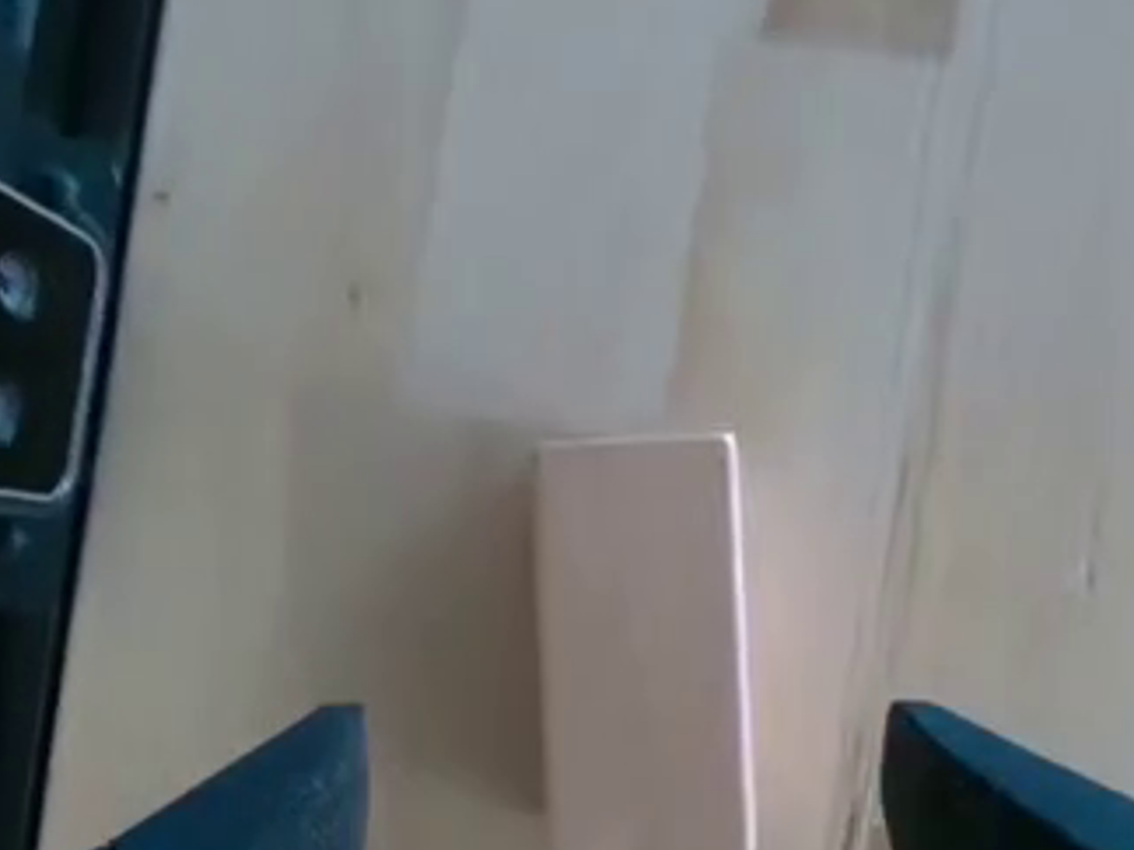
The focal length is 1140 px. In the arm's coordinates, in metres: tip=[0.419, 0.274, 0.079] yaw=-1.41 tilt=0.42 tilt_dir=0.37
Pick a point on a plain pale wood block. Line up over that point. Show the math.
Plain pale wood block: pixel (642, 655)
Where the gripper would land: (636, 704)
Offset right in the picture ~ 0.001 m
Offset up in the picture ~ 0.007 m
Picture right, in the arm's axes = (cos(yaw), sin(yaw)) = (cos(-1.41), sin(-1.41)) = (0.160, -0.987)
Picture up, in the arm's axes = (-sin(yaw), cos(yaw)) = (0.987, 0.160)
Move = offset right * picture right + offset up * picture up = 0.001 * (0.160, -0.987) + 0.007 * (0.987, 0.160) = (0.007, 0.000) m
Goal = tip + move = (0.419, 0.274) + (0.007, 0.000) = (0.426, 0.274) m
Distance to move = sqrt(0.007**2 + 0.000**2) = 0.007 m
Lined up before moving (within 0.02 m)? 0.007 < 0.02, so yes
